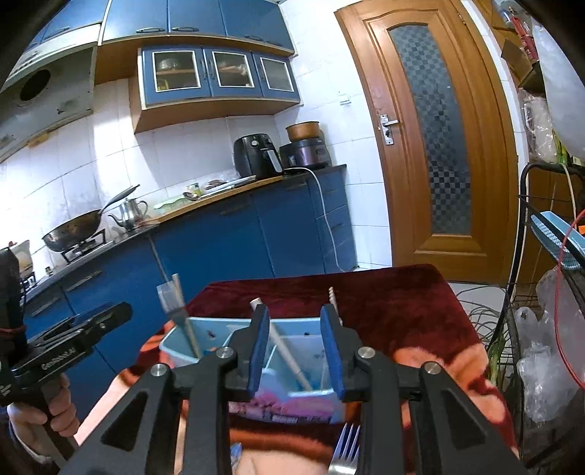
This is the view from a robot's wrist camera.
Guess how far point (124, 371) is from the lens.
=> 0.290 m
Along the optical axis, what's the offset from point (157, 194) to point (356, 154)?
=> 0.266 m
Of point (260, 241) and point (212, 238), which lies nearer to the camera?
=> Point (212, 238)
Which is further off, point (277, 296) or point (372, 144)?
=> Point (372, 144)
